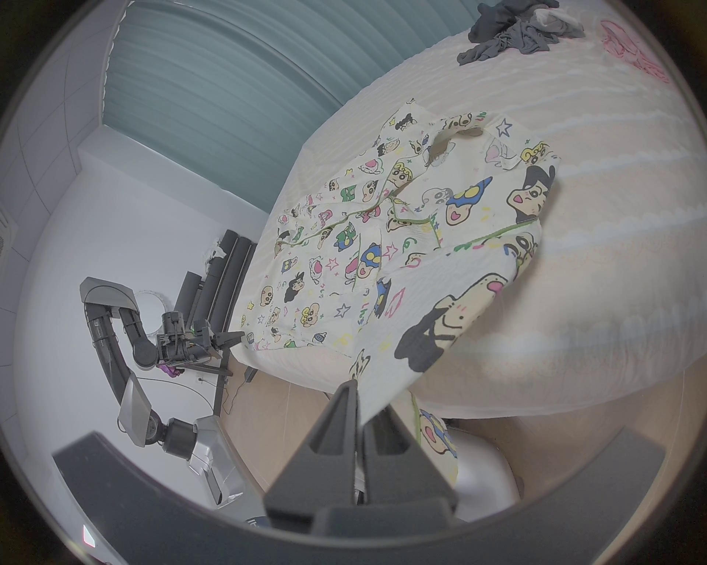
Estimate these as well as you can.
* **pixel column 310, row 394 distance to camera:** 84.7 cm
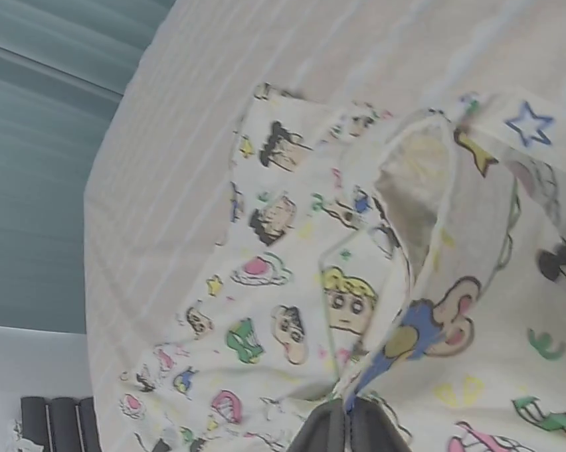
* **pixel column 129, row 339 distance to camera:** 56.4 cm
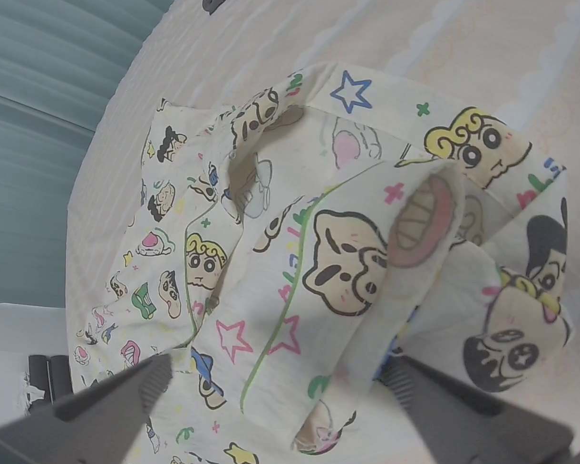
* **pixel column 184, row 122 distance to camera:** 23.3 cm
